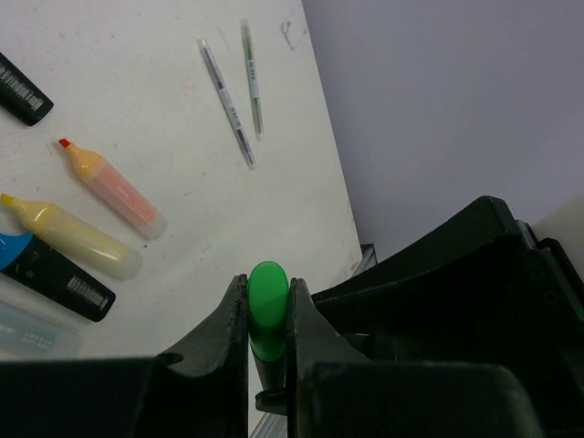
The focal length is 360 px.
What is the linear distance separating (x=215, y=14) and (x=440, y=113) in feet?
1.37

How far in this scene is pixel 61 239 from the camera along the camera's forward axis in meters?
0.23

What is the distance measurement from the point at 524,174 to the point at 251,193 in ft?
1.59

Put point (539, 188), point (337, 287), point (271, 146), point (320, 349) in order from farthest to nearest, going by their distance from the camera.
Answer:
point (539, 188)
point (271, 146)
point (337, 287)
point (320, 349)

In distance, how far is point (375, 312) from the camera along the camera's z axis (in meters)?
0.17

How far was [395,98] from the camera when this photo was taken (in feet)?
2.15

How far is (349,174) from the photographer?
75.4 cm

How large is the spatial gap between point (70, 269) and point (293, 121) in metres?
0.39

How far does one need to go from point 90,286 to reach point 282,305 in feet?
0.62

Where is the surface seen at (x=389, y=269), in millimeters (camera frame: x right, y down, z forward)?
(42, 22, 162)

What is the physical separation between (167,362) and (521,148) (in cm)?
68.6

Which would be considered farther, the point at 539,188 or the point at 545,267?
the point at 539,188

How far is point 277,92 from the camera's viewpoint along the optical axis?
1.688 ft

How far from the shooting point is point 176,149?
0.34 metres

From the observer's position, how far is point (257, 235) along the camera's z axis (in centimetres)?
44.1

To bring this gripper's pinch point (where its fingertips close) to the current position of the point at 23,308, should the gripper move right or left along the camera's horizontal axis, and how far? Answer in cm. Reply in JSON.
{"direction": "left", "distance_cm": 16.6}

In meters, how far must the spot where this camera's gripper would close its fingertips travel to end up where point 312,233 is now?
0.42

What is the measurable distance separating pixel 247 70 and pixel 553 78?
470 millimetres

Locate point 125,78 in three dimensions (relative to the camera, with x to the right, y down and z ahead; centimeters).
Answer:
(-14.7, -12.2, 30.0)

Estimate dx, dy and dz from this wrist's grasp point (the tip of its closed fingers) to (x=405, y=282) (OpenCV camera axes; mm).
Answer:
(55, 2, 7)

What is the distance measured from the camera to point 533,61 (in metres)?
0.55

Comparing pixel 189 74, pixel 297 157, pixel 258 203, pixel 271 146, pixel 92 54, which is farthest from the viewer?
pixel 297 157

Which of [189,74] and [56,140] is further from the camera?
[189,74]

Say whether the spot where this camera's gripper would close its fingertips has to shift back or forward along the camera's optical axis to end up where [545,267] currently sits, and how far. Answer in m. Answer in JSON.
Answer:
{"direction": "back", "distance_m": 0.020}

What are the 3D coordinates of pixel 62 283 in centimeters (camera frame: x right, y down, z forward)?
(-15.4, 4.0, 23.1)

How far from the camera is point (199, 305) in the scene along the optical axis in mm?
350

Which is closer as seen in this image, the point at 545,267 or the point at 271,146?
the point at 545,267
